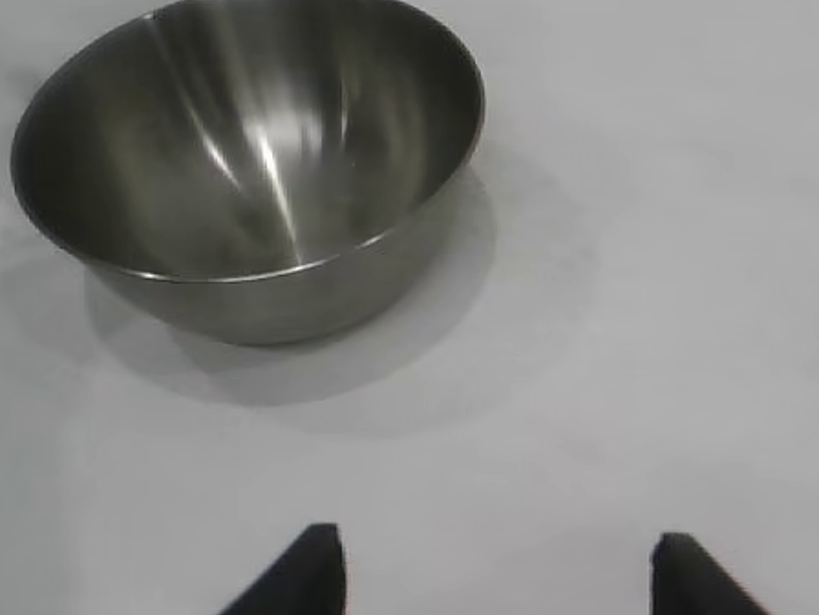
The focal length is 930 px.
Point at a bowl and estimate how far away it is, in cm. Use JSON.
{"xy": [247, 156], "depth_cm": 38.4}
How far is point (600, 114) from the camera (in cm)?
41.4
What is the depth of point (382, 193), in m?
0.375
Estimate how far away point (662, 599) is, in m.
0.114
